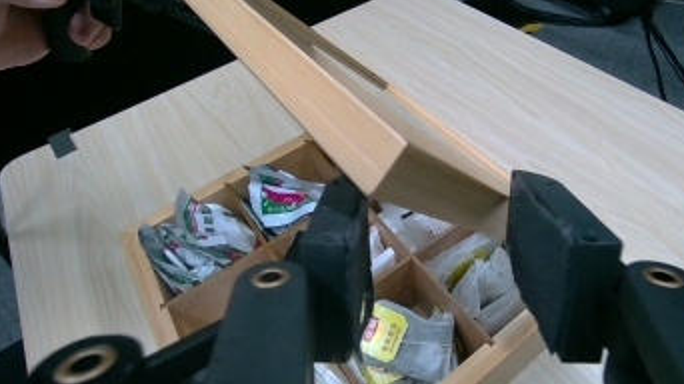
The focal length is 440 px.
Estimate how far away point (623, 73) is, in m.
1.480
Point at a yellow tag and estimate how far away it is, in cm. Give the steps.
Pixel: (389, 323)
Edges: (375, 356), (393, 310)
Apparent span = sqrt((393 - 375)^2 + (356 - 310)^2) = 49 px
Real span: about 2.8 cm
Distance = focal length * real span / apparent span = 440 * 2.8 / 49 = 25.1 cm
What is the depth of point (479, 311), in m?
0.252
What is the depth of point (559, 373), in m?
0.290
